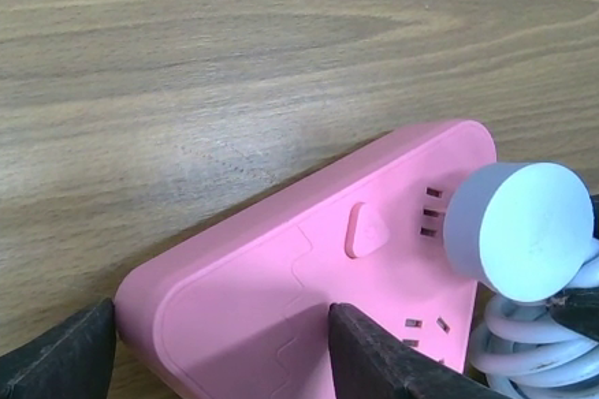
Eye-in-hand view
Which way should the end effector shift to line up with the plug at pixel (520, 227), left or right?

right

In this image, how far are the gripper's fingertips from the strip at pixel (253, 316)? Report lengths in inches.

0.6 in

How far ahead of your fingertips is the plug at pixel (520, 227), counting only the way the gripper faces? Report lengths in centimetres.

0.8 cm

